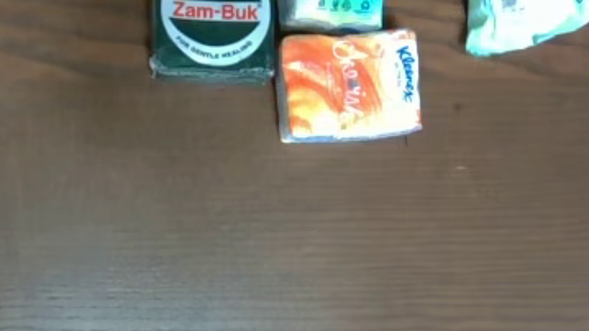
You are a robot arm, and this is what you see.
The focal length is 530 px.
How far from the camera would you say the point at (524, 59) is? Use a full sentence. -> Along the camera's viewing axis, the point at (524, 59) is 34.8 centimetres out.
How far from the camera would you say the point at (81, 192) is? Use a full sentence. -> Along the camera's viewing axis, the point at (81, 192) is 27.3 centimetres out.
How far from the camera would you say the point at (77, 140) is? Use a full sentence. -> Along the camera's viewing axis, the point at (77, 140) is 27.4 centimetres out.
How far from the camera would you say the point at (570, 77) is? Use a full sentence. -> Along the camera's viewing axis, the point at (570, 77) is 35.6 centimetres out.
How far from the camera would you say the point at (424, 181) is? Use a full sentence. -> Along the camera's viewing axis, the point at (424, 181) is 32.7 centimetres out.
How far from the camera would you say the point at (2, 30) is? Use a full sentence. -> Along the camera's viewing axis, the point at (2, 30) is 26.7 centimetres out.
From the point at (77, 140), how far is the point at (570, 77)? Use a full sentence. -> A straight line from the point at (77, 140) to the point at (570, 77) would be 29.5 centimetres long.
